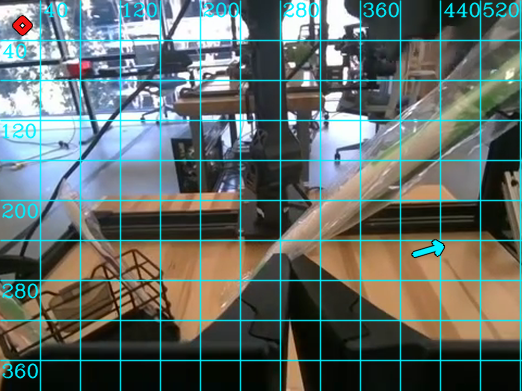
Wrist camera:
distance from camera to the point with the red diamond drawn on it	158.1 inches
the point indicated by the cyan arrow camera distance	21.9 inches
